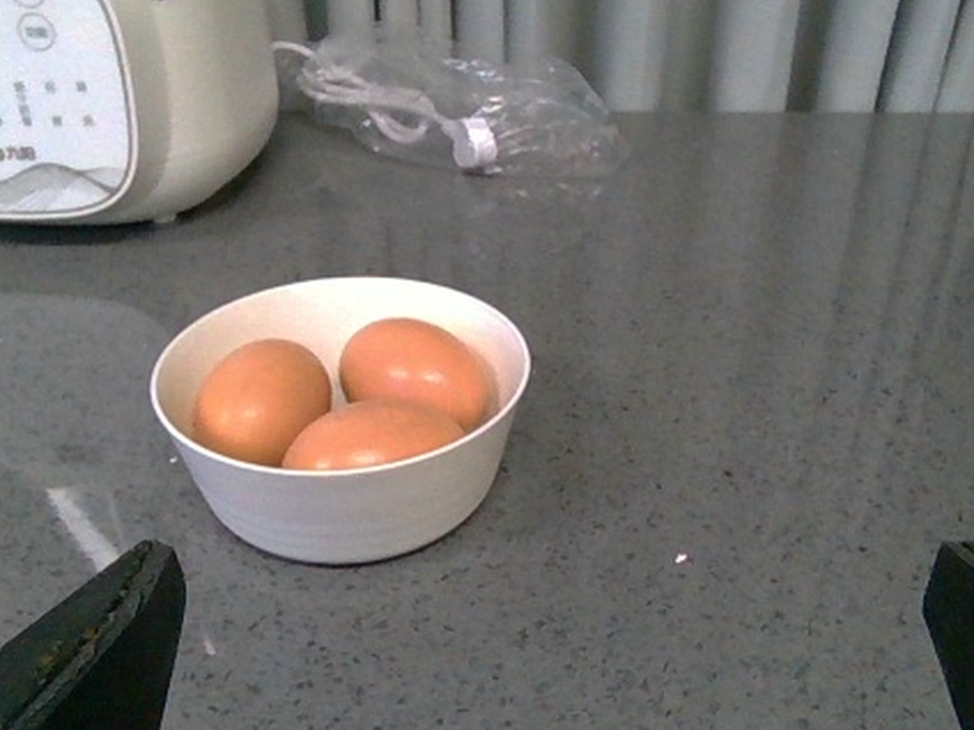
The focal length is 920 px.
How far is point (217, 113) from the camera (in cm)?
48.1
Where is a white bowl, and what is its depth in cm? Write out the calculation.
Pixel: (336, 517)
Edges: (161, 421), (511, 421)
Size in pixels = 511 − 161 = 350 px
True size ≈ 10.5 cm
Distance from the camera = focal length × true size / size in pixels = 920 × 10.5 / 350 = 27.6 cm
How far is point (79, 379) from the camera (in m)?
0.372
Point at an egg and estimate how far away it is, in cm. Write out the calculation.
Pixel: (398, 356)
Edges: (343, 349), (494, 389)
Size in pixels = √((494 − 343)² + (389 − 349)²) = 156 px
True size ≈ 5.4 cm
Distance from the camera = focal length × true size / size in pixels = 920 × 5.4 / 156 = 31.8 cm
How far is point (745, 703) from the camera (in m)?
0.231
